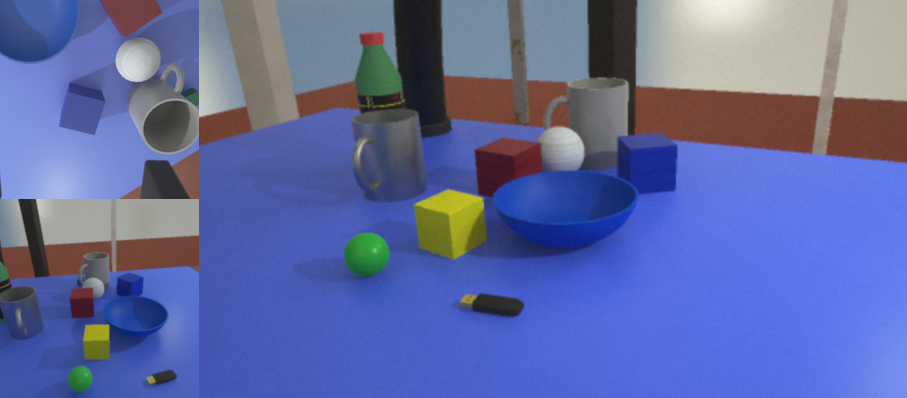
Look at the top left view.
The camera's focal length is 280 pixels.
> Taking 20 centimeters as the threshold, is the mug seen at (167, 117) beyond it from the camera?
Yep
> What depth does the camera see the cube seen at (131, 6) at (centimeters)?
~38.9 centimeters
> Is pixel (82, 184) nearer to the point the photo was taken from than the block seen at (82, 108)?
Nope
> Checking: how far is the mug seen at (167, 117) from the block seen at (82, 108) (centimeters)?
~16.0 centimeters
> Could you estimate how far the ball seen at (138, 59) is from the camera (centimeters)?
~40.5 centimeters
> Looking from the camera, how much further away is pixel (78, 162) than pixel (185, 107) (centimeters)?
~8.2 centimeters
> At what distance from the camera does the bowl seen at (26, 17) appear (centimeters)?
~43.1 centimeters
